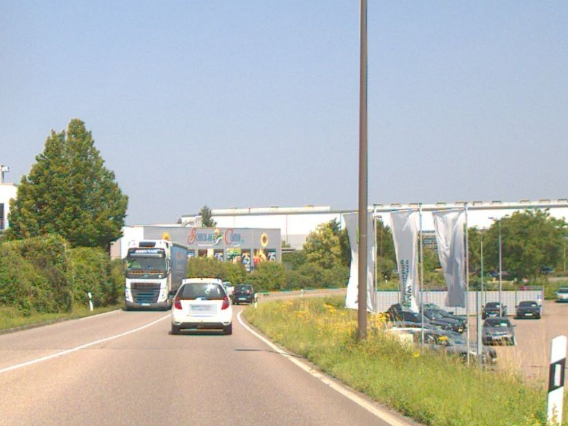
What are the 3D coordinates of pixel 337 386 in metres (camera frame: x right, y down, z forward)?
(0.75, 2.34, 15.96)

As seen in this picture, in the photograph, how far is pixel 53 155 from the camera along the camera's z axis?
6715 centimetres

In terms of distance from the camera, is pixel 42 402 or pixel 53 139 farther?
pixel 53 139

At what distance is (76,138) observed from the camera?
68.2 metres

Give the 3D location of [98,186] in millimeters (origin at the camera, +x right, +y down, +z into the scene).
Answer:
(-11753, -1621, 70326)

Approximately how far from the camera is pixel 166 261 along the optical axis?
64918 mm

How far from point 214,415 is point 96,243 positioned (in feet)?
183

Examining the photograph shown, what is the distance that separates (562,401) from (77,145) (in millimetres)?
56924

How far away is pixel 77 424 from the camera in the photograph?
439 inches

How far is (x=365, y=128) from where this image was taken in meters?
19.2

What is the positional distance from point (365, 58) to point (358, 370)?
5.44m

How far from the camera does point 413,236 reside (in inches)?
1661

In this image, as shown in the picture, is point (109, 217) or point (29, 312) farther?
point (109, 217)

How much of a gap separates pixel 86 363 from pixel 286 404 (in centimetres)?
759

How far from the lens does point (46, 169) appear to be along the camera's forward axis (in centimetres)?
6698

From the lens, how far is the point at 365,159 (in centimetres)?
1919

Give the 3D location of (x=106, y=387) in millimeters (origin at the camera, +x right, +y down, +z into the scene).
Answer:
(-2501, 2347, 15598)

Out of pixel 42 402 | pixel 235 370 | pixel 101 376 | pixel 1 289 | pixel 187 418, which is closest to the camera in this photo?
pixel 187 418

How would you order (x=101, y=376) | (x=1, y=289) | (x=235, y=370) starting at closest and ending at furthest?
1. (x=101, y=376)
2. (x=235, y=370)
3. (x=1, y=289)

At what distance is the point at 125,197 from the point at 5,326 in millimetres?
33242

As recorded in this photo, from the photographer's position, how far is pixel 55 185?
217ft

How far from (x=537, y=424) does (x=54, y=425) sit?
463 cm

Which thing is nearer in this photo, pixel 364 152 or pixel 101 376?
pixel 101 376
